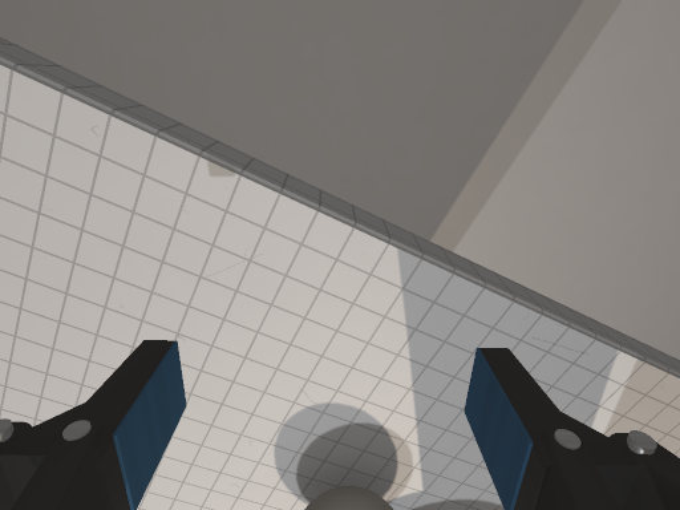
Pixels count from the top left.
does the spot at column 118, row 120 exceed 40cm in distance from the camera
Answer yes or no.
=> no
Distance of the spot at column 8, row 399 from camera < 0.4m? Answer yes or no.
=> yes
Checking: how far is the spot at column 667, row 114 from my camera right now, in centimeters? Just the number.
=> 93.6
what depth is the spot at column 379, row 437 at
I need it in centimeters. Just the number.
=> 22.0
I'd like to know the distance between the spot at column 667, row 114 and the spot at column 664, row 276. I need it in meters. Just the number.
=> 0.468
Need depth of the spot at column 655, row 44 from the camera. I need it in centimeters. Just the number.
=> 87.2
